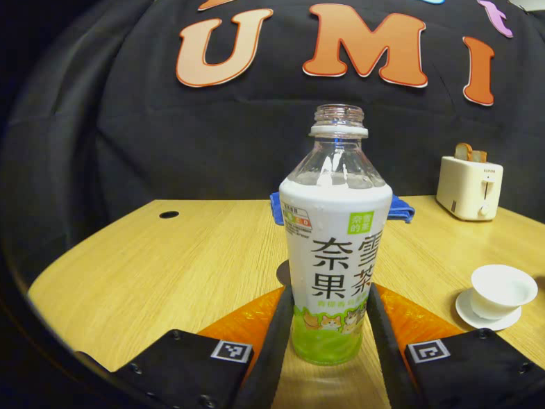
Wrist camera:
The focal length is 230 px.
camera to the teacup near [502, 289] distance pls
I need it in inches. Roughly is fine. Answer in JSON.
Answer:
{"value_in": 4}
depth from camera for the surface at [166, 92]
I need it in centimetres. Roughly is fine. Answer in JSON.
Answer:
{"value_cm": 58}
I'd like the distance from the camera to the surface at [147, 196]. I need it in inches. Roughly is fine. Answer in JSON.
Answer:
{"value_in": 28}
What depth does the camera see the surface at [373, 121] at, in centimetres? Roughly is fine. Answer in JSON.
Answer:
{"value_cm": 54}
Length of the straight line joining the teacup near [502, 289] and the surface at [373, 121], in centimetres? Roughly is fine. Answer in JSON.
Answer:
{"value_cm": 57}
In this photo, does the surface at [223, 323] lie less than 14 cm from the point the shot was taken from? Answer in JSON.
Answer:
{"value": true}
